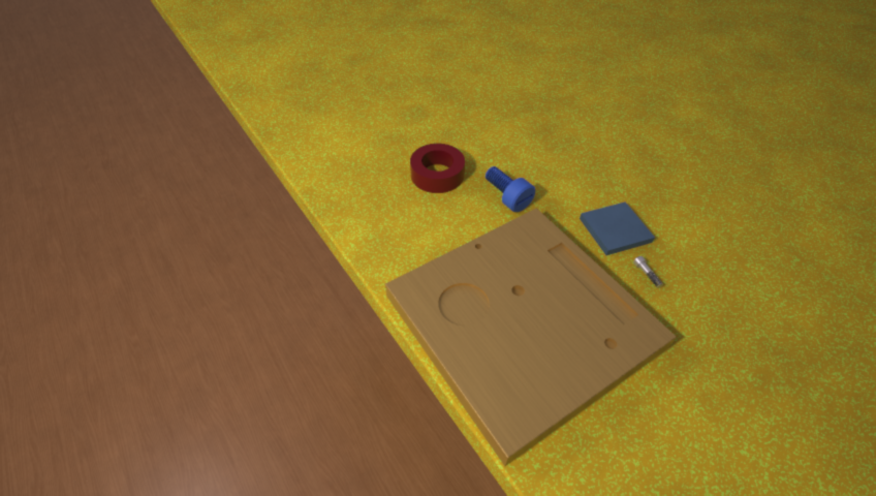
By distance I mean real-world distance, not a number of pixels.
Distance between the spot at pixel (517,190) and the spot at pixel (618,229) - 9.8 centimeters
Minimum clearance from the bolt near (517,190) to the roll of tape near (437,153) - 2.3 centimeters
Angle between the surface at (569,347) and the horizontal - 0°
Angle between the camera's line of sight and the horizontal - 50°
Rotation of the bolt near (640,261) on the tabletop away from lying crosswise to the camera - 68°
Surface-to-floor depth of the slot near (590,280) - 0.3 centimeters
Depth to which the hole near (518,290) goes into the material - 0.5 centimeters
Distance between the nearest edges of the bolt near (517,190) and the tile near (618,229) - 4.6 centimeters
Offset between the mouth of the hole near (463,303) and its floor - 0.3 centimeters
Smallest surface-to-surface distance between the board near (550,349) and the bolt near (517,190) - 1.5 centimeters
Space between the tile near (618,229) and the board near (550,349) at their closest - 2.7 centimeters
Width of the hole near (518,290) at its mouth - 1.0 centimeters
